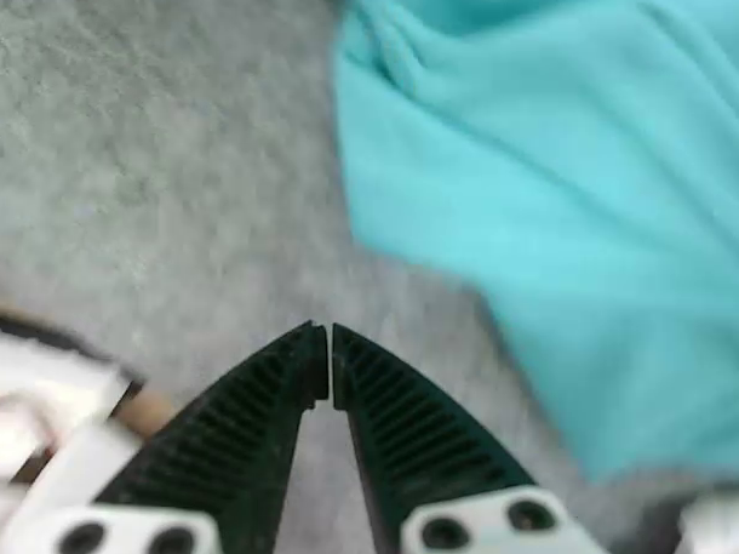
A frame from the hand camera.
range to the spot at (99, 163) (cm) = 15.1
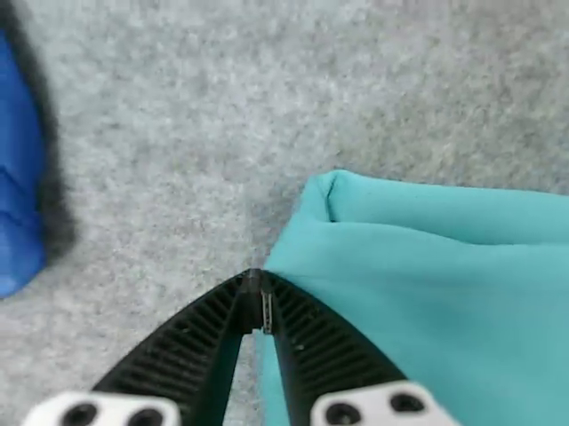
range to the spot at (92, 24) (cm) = 10.9
